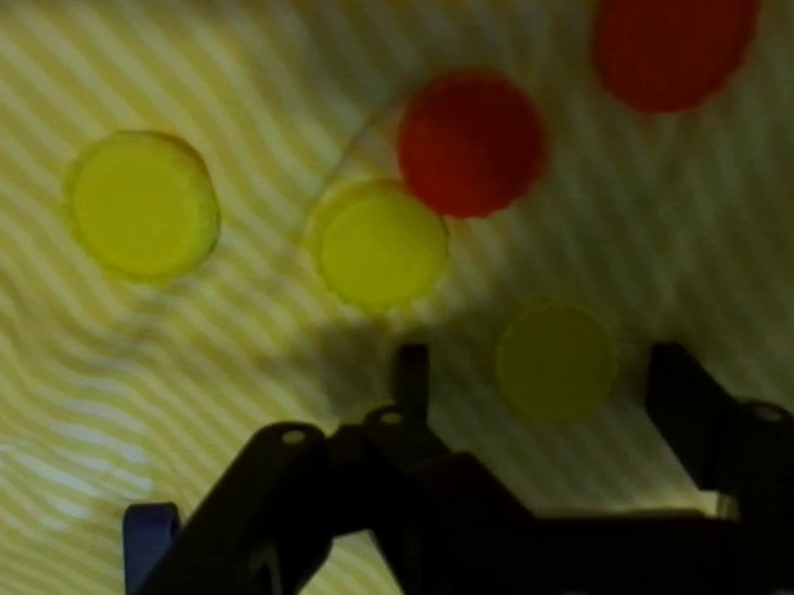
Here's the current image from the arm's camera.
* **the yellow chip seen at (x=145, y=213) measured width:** 32 mm
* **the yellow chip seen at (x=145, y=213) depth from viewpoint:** 132 mm
